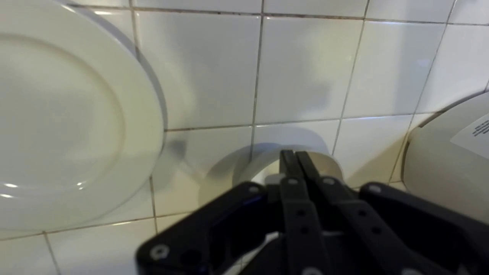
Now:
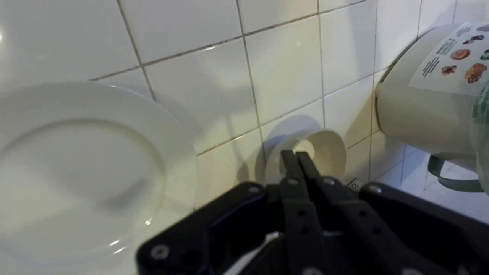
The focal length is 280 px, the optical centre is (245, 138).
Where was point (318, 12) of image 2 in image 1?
[363, 17]
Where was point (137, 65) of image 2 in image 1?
[127, 6]
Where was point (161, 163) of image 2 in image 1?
[123, 123]
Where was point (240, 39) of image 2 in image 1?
[258, 17]
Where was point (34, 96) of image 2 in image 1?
out of view
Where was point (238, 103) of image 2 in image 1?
[235, 90]
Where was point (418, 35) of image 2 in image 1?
[485, 88]
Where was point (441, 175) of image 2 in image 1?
hidden
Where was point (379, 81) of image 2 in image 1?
[418, 125]
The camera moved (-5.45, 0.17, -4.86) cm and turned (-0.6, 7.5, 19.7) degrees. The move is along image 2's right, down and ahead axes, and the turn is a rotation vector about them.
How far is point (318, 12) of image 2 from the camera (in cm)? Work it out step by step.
Same point in image 1: (363, 17)
Lens distortion: small
Without the rotation = (363, 17) rotated by (0.6, -7.5, -19.7) degrees = (277, -8)
Shift in x = 277 - 318 = -41 px
Pixels from centre = 277 - 245 = 32 px
Depth = (focal length · move right - pixels from centre · move ahead) / shift = (280 · (-5.45) - 32 · (-4.86)) / (-41) = (-1526 - (-155.52)) / (-41) = -1370.48 / (-41) = 33.4 cm
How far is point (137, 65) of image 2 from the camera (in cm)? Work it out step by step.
Same point in image 1: (127, 6)
Lens distortion: small
Without the rotation = (127, 6) rotated by (0.6, -7.5, -19.7) degrees = (38, 50)
Shift in x = 38 - 137 = -99 px
Pixels from centre = 38 - 245 = -207 px
Depth = (focal length · move right - pixels from centre · move ahead) / shift = (280 · (-5.45) - (-207) · (-4.86)) / (-99) = (-1526 - 1006.02) / (-99) = -2532.02 / (-99) = 25.6 cm
